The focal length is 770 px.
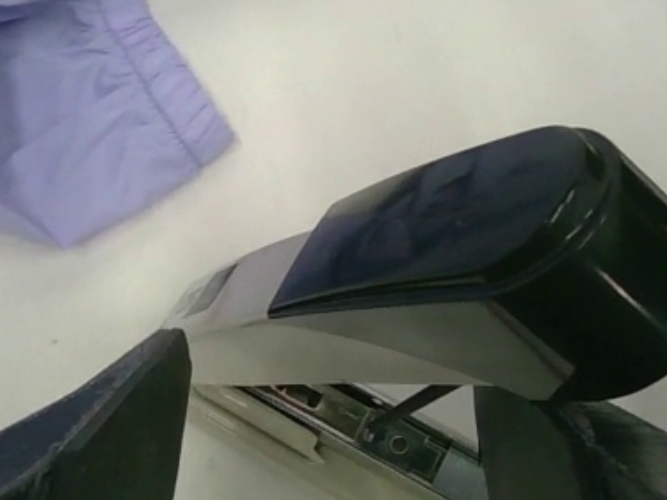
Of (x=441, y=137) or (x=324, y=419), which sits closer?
(x=324, y=419)

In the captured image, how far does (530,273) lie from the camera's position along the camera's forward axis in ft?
0.27

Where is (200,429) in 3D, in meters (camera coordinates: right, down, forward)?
(-0.038, 0.051, 0.217)

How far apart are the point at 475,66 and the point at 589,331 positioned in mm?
202

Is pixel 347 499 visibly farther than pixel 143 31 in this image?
No

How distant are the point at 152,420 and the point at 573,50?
0.716ft

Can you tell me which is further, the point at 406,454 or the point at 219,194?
the point at 219,194

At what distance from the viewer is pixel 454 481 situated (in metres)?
0.20

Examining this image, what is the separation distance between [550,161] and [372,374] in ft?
0.16

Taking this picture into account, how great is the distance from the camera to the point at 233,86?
0.857ft

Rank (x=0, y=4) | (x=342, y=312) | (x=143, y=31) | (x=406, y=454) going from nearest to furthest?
(x=342, y=312)
(x=406, y=454)
(x=0, y=4)
(x=143, y=31)

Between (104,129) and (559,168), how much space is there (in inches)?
7.02

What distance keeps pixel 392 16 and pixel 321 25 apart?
26mm

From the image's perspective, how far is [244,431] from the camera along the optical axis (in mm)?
213

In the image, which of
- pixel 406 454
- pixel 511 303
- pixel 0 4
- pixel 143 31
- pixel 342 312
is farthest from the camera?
pixel 143 31

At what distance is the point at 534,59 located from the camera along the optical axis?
274 millimetres

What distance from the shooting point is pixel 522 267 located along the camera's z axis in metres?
0.08

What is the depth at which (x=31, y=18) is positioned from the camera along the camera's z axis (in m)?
0.25

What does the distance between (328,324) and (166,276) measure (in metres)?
0.13

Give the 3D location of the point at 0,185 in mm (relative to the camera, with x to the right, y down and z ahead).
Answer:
(-98, -19, 228)

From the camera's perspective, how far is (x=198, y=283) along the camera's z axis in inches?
8.45

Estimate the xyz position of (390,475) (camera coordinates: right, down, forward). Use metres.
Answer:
(0.015, 0.059, 0.200)

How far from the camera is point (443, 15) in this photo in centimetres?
27.9
